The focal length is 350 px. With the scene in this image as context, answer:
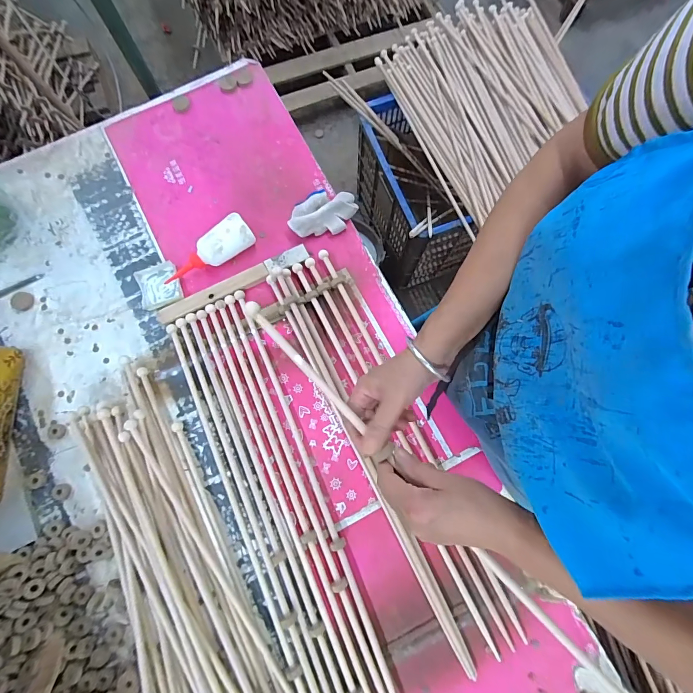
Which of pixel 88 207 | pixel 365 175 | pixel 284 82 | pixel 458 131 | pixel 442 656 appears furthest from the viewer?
pixel 284 82

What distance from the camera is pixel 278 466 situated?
595mm

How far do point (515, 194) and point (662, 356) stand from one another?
0.720 feet

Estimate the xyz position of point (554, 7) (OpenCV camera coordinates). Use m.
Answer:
(0.924, -1.505, 1.570)

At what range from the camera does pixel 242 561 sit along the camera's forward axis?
56.5 cm

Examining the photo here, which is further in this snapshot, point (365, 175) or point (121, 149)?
point (365, 175)

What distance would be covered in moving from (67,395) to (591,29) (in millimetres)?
2258

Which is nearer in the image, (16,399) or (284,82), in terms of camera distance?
(16,399)

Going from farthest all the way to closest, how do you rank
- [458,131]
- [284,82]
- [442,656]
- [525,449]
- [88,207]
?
[284,82] > [458,131] > [88,207] > [442,656] > [525,449]

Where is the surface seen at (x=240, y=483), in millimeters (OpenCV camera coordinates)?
(-177, 228, 589)

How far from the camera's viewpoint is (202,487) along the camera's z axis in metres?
0.585

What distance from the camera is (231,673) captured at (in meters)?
0.505

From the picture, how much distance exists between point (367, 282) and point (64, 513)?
2.099 feet

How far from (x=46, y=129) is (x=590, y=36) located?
80.60 inches

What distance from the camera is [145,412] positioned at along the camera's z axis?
584 mm

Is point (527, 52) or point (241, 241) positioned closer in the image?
point (241, 241)

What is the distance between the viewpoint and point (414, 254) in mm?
1079

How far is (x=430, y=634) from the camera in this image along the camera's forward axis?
539mm

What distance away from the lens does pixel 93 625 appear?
1.780 feet

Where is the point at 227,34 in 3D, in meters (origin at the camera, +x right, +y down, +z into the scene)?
(-0.454, -1.188, 1.344)

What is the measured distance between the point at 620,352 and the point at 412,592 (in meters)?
0.522

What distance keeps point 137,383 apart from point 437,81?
1.095m

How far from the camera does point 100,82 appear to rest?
4.479 feet
